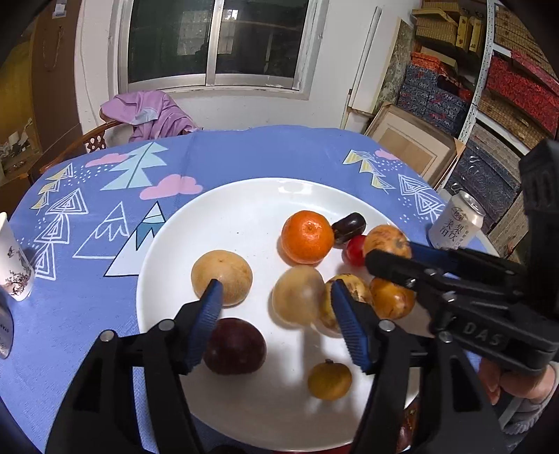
[request] Tell me the distance from the viewpoint to the surface at (162, 112). Roughly is fine. Write numbers in words.
[reply] sixty-nine centimetres
[request] Which is nearer to us in this shot, the surface at (361, 285) or the surface at (105, 186)?
[reply] the surface at (361, 285)
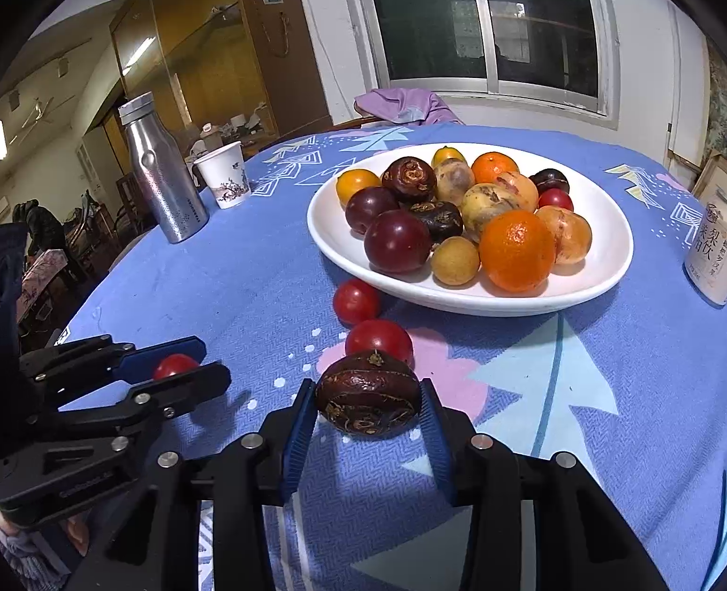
[request] Tell me the distance from the viewpoint to the surface at (160, 397). Roughly is fine. Write numbers in words.
[reply] ten centimetres
[request] Which is nearer to us in this shot, the surface at (401, 560) or the surface at (581, 361)?
[reply] the surface at (401, 560)
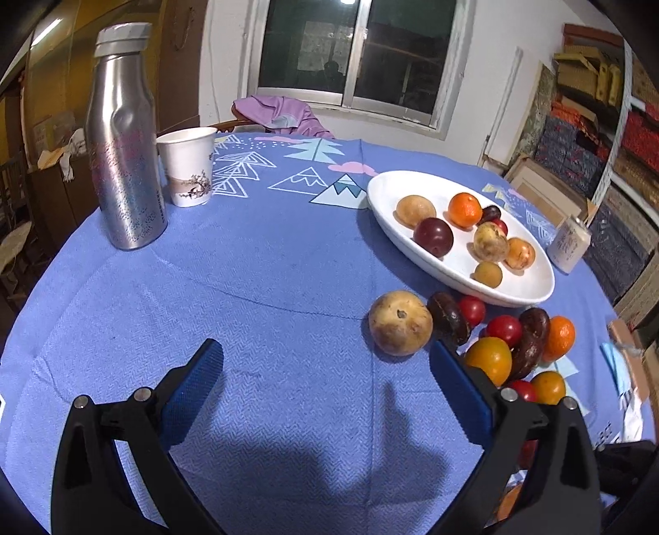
[request] Tell me the distance from the viewpoint to the surface at (417, 65). Roughly is fine. Write numbers in words.
[reply] one hundred two centimetres
[request] Which is nearer to us in this shot, the surface at (205, 335) or the surface at (424, 112)?
[reply] the surface at (205, 335)
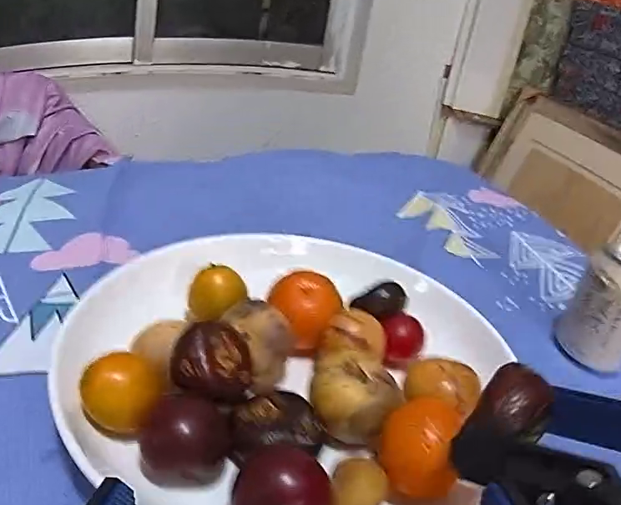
[request] Tell me the distance from the viewpoint to the surface at (117, 215). Roughly is fine. Write numbers in words.
[reply] forty-three centimetres
[request] Which is nearer to us in this shot, the surface at (72, 270) or the surface at (81, 135)?
[reply] the surface at (72, 270)
